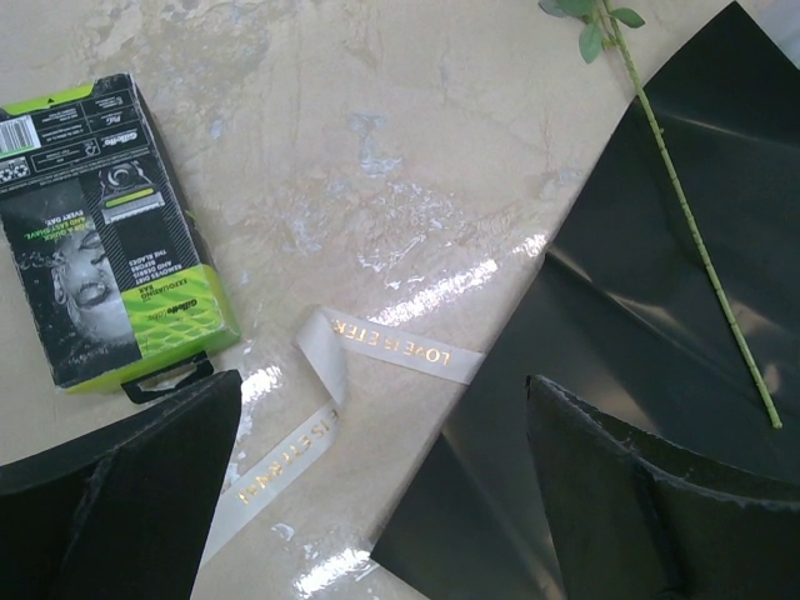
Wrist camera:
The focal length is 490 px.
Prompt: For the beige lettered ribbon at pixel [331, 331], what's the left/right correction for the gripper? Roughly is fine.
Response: Probably 4 centimetres left.

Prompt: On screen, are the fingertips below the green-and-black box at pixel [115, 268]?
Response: Yes.

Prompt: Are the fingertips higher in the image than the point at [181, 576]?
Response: Yes.

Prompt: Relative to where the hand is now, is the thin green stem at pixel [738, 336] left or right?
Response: Right for the thin green stem at pixel [738, 336].

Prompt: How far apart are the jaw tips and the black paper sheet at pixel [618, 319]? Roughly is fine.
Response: That's about 29 centimetres.

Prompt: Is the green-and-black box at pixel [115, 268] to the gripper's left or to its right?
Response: Left, judging by the image.

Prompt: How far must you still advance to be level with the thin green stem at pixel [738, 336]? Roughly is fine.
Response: About 16 centimetres.

